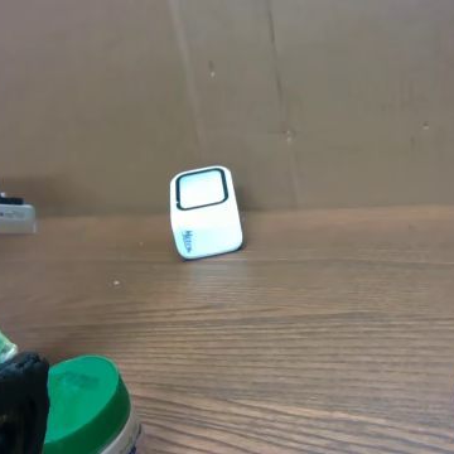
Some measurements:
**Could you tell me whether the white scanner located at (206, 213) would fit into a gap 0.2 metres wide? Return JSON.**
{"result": true}

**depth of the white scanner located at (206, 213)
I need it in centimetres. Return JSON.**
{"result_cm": 53.6}

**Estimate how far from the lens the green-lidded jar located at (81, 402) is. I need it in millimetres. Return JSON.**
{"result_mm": 237}

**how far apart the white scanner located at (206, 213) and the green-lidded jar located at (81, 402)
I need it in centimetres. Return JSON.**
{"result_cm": 32.3}

